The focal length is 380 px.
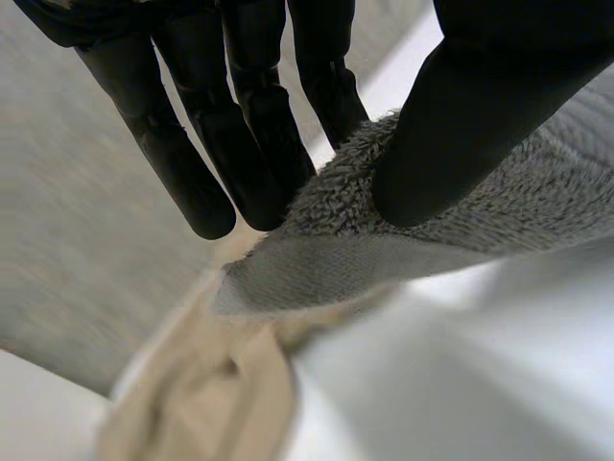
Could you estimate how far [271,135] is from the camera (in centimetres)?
13.5

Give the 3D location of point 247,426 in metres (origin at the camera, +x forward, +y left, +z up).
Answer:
(0.251, 0.041, -0.130)

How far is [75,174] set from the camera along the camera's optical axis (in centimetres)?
51.5

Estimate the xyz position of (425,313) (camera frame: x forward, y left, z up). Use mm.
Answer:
(245, -77, -52)

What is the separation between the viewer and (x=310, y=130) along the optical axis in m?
0.699

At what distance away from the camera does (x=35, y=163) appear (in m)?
0.494

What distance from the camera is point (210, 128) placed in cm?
12.4

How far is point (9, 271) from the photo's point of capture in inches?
19.81

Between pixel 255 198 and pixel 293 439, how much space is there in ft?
0.630

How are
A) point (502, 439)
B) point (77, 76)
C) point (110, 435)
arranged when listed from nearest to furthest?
point (502, 439) → point (110, 435) → point (77, 76)

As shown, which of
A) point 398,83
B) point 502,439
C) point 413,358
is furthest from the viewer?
point 398,83

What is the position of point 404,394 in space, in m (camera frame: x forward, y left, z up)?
(0.220, -0.057, -0.094)

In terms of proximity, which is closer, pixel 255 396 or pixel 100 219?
pixel 255 396

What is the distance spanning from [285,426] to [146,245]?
0.412 meters

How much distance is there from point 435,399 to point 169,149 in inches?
7.36

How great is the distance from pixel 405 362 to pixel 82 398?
516 mm

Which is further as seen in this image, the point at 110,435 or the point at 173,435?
the point at 110,435

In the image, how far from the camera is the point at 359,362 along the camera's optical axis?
25.5cm

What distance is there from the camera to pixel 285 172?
0.136 metres

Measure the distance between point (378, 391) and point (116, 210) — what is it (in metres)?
0.469

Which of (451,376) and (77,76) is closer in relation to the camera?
(451,376)

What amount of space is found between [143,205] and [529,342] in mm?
523

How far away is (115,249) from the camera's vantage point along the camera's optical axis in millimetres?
556
